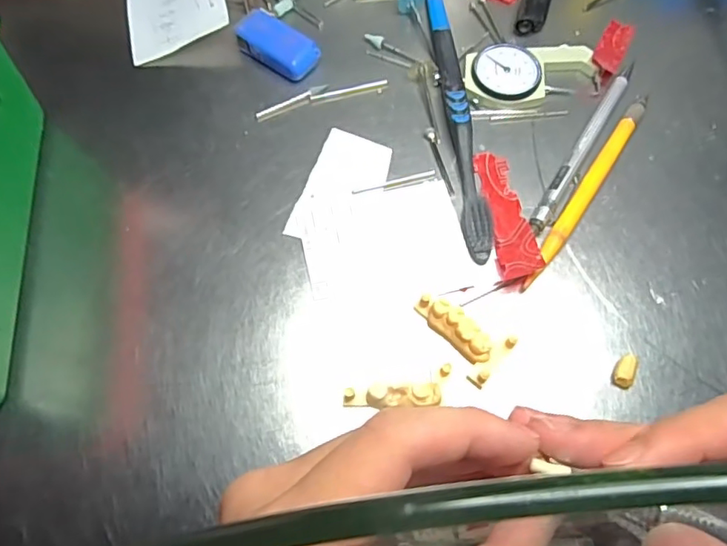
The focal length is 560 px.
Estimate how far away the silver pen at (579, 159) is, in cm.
29.1
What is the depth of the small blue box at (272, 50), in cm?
30.6
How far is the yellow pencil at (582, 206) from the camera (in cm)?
28.2
